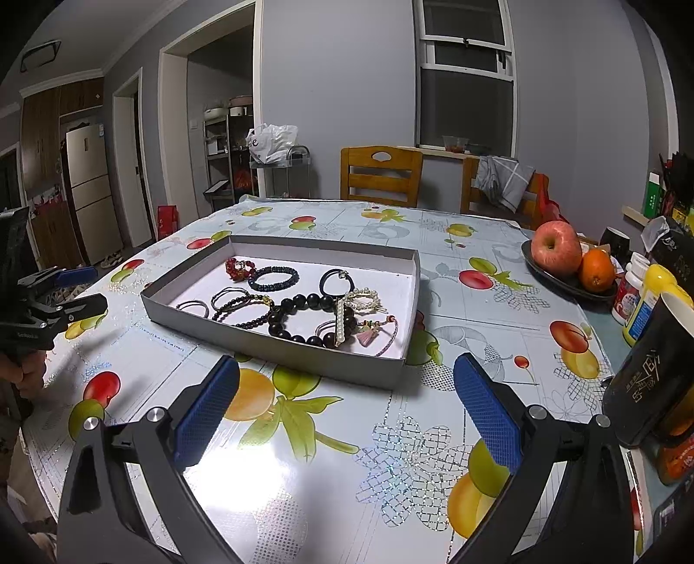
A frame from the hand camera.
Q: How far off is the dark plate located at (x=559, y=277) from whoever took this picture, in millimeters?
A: 303 mm
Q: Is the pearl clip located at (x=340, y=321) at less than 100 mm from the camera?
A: no
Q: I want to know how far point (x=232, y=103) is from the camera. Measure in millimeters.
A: 2099 mm
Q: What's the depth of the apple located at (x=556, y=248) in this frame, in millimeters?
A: 295 mm
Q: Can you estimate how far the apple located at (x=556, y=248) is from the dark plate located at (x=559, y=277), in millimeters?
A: 45 mm
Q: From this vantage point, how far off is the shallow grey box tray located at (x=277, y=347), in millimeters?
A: 200 mm
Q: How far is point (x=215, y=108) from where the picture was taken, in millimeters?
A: 2001 mm
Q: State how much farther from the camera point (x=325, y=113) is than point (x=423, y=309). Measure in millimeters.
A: 957 mm
